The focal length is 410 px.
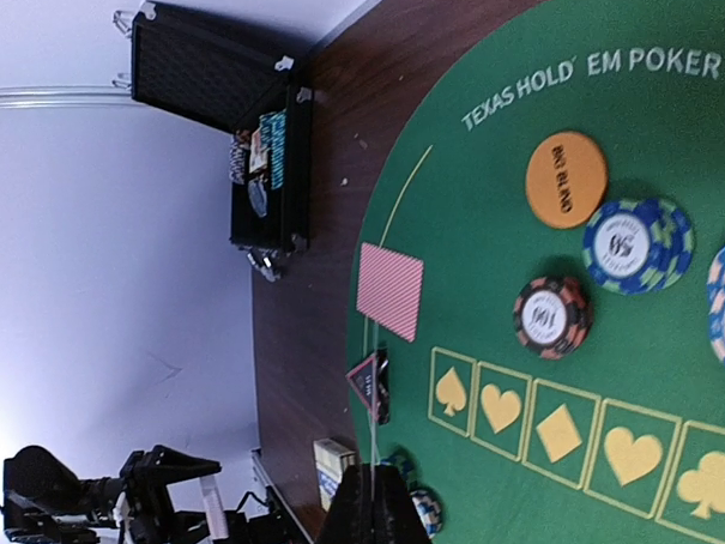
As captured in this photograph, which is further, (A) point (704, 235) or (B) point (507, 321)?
(B) point (507, 321)

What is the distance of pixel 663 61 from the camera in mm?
132

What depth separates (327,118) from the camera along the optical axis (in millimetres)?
431

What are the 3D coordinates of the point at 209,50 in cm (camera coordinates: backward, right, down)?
(-41.1, -18.3, -26.2)

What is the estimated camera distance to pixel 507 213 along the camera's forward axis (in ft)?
0.739

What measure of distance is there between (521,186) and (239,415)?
74.6cm

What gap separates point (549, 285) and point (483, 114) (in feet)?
0.385

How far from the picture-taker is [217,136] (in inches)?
28.04

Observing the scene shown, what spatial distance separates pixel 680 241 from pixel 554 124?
9.3 centimetres

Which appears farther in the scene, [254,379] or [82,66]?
[254,379]

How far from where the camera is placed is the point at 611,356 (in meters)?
0.168

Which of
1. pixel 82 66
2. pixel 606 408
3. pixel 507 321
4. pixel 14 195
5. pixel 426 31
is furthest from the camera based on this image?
pixel 14 195

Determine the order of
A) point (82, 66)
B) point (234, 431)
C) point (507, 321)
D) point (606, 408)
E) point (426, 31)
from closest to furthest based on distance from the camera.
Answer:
point (606, 408)
point (507, 321)
point (426, 31)
point (82, 66)
point (234, 431)

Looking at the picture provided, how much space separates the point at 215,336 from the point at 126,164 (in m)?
0.365

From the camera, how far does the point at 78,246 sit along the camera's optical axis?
1.987 feet

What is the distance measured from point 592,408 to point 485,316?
89 millimetres

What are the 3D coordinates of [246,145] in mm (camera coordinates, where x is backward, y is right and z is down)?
(-635, -193, -209)

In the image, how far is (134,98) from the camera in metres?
0.580

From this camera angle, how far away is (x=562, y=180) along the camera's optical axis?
7.35 inches

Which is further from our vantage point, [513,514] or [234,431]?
[234,431]

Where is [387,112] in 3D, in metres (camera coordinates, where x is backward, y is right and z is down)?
(-0.331, 0.021, -0.137)

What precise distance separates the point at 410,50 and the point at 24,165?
68.6 cm

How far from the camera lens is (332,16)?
41.6 centimetres
